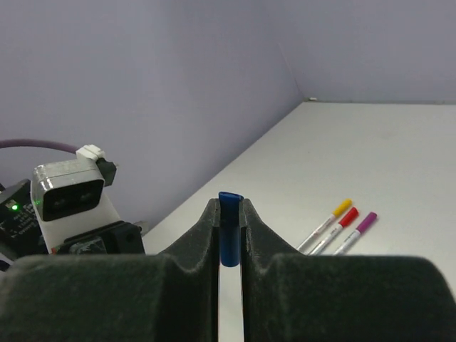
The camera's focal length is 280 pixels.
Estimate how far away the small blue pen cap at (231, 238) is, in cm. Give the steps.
Real size ≈ 3.7 cm
Edge pixels: (231, 193), (231, 266)
Apparent size = 266 - 193 = 73 px
Depth = focal length * real size / apparent size = 280 * 3.7 / 73 = 14.2 cm
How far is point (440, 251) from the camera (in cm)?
35.9
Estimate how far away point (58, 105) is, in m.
0.64
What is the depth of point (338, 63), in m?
0.76
